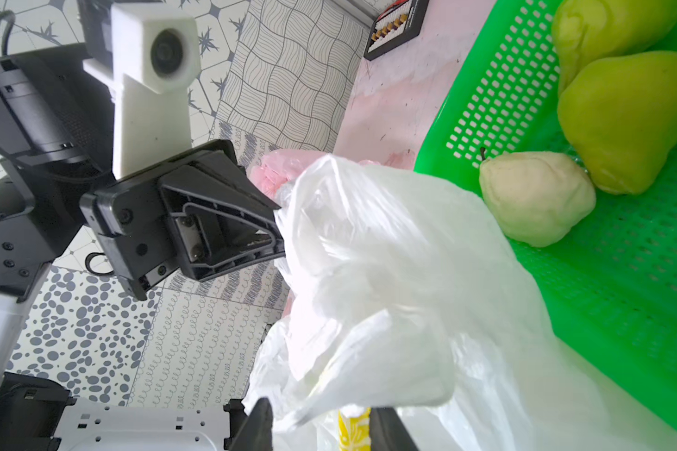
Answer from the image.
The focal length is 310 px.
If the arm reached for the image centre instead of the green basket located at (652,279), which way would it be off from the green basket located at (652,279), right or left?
Left.

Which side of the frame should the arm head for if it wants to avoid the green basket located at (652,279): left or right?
Left.

